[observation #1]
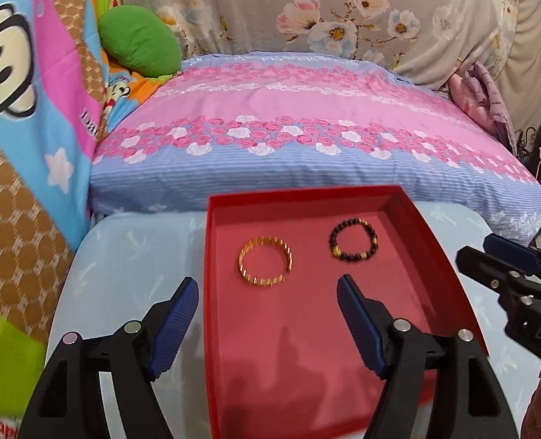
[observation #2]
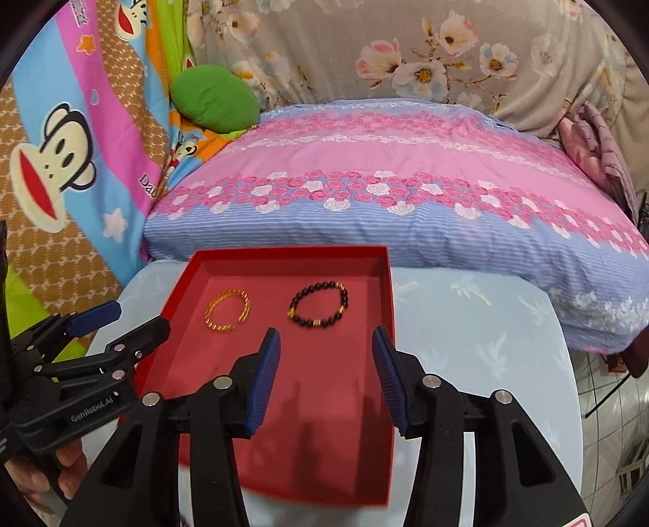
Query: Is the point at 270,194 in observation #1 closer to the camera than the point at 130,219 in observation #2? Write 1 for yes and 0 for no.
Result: 1
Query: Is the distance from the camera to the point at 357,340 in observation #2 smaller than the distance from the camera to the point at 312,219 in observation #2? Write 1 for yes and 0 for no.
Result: 1
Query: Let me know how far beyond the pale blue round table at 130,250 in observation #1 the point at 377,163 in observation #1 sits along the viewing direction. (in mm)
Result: 83
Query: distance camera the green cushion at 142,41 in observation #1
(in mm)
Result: 470
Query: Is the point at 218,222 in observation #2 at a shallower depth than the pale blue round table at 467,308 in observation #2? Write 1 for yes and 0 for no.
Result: 0
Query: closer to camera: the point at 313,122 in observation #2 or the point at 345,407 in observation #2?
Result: point at 345,407 in observation #2
